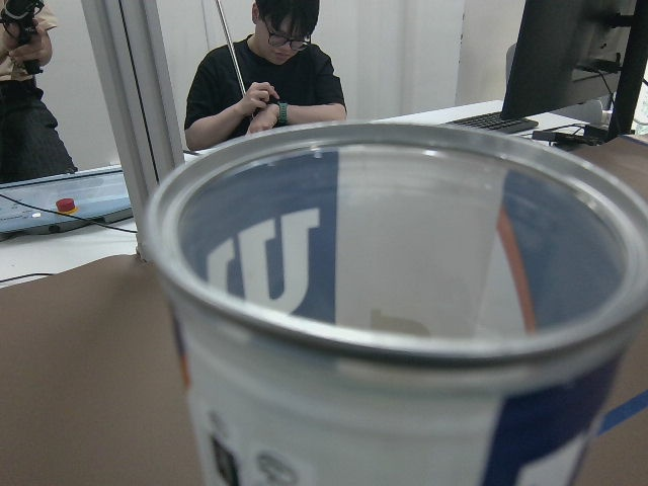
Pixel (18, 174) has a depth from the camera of 1.173m.
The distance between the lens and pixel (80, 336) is 0.419m.
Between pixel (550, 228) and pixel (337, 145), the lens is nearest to pixel (550, 228).
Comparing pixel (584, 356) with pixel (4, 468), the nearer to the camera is pixel (584, 356).
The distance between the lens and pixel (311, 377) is 0.079m.
